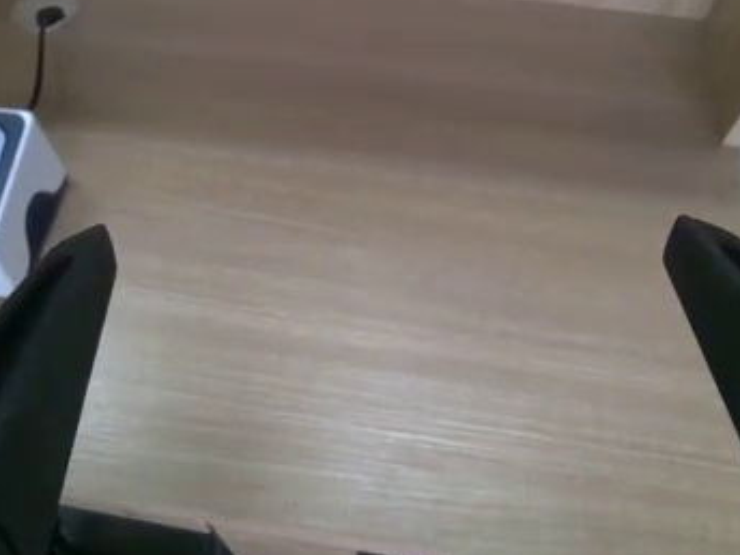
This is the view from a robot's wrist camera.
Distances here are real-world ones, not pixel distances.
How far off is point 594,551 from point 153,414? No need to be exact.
267 mm
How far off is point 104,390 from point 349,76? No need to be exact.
308 mm
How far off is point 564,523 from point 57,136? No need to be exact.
442 mm
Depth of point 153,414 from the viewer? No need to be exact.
415 mm
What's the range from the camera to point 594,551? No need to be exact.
400 mm
